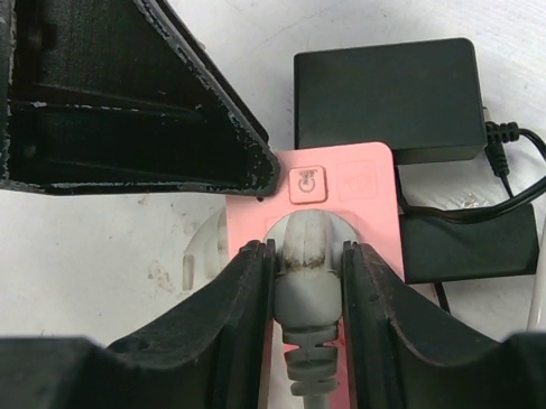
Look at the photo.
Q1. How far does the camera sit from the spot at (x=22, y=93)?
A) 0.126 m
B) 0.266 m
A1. A)

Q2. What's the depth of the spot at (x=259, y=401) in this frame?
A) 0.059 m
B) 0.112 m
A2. B)

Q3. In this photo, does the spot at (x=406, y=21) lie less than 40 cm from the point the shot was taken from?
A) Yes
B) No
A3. A)

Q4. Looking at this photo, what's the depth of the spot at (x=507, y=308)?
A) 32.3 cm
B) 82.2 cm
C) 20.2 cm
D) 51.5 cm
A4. C)

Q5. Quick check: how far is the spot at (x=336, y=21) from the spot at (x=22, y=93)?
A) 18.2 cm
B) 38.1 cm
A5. A)

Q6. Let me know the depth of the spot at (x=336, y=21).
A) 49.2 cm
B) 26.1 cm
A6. B)

